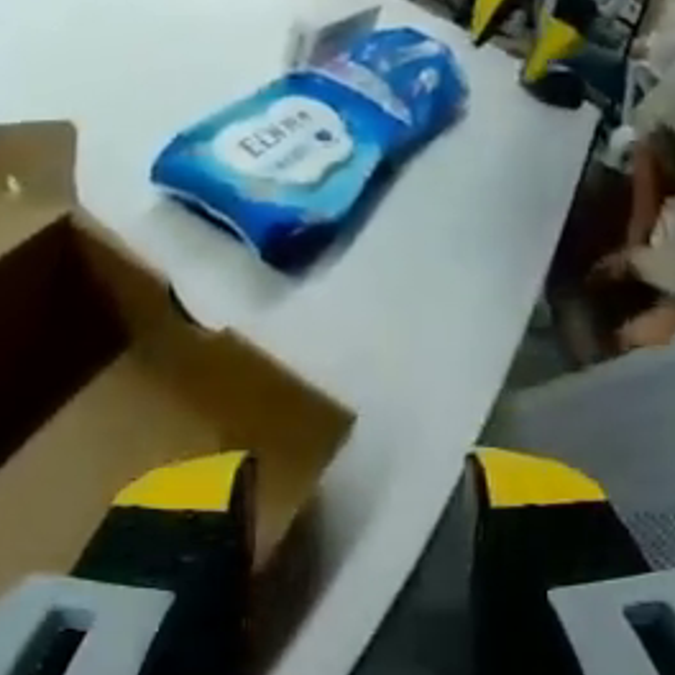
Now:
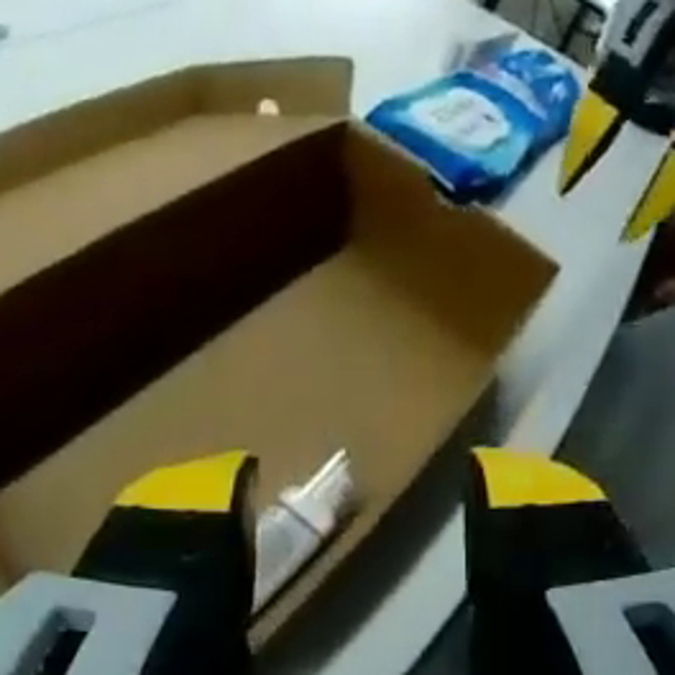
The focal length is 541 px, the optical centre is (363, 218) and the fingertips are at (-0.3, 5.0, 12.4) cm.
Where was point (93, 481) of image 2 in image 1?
out of view
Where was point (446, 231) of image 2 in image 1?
[198, 355]
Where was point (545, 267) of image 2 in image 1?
[330, 408]
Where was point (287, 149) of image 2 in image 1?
[16, 254]
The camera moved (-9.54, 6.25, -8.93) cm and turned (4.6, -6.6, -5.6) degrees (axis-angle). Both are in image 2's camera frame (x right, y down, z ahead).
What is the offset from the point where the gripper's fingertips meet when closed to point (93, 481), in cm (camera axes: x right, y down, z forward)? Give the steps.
Match in image 1: out of view, so can't triangulate
Depth ≈ 20.9 cm
Right of the camera ≈ -12.7 cm
Down from the camera ≈ 12.4 cm
Offset = (right, down, depth) − fingertips = (-12.7, 12.4, 20.9) − (-0.3, 5.0, 12.4) = (-12.4, 7.4, 8.5) cm
Between the fingers? no
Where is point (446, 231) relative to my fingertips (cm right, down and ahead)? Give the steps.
Match in image 1: (198, 355)
Lens distortion: small
With the camera's turn undone = (198, 355) rotated by (-4.6, 6.6, 5.6) degrees = (247, 384)
Parallax in x = 247 − 446 = -199 px
Pixels from centre = 247 − 363 = -116 px
Depth = (focal length × move right − pixels from centre × move ahead) ÷ parallax = (541 × (-9.54) − (-116) × (-8.93)) ÷ (-199) = (-5161.14 − 1035.88) ÷ (-199) = -6197.02 ÷ (-199) = 31.1 cm
Right of the camera = (x − centre x) × depth ÷ focal length = (446 − 363) × 31.1 ÷ 541 = 4.8 cm
Down from the camera = (y − centre y) × depth ÷ focal length = (231 − 218) × 31.1 ÷ 541 = 0.7 cm
Offset = (right, down, depth) − fingertips = (4.8, 0.7, 31.1) − (-0.3, 5.0, 12.4) = (5.1, -4.3, 18.7) cm
Between the fingers? no
